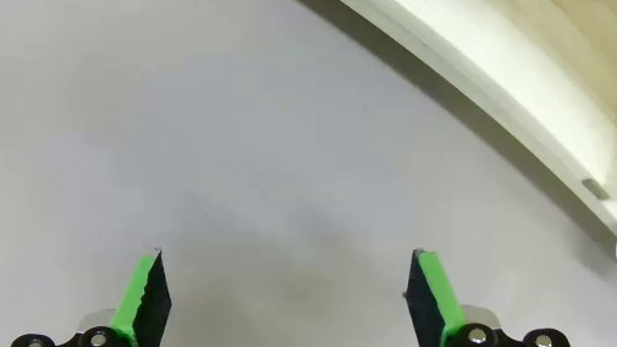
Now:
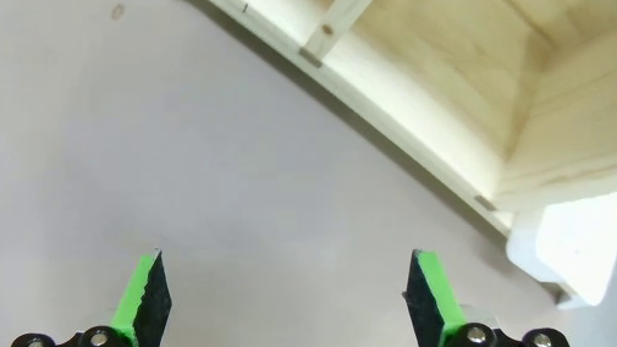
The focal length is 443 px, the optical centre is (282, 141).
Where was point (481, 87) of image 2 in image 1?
[584, 26]
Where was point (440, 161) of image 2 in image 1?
[539, 130]
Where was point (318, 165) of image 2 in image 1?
[365, 137]
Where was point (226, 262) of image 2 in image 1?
[235, 277]
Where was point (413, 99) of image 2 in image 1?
[500, 38]
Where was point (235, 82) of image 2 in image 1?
[244, 24]
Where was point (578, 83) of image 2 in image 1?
out of view
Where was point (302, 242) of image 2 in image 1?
[343, 247]
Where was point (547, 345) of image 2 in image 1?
on the gripper
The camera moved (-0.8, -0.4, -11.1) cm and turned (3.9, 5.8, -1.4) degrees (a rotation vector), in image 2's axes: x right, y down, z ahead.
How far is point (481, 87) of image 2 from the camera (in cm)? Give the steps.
Match in image 1: (584, 26)
Lens distortion: too large to triangulate
Depth ≈ 35.9 cm
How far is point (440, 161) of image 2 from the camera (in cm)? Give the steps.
Match in image 1: (539, 130)
Lens distortion: too large to triangulate
Depth ≈ 34.0 cm
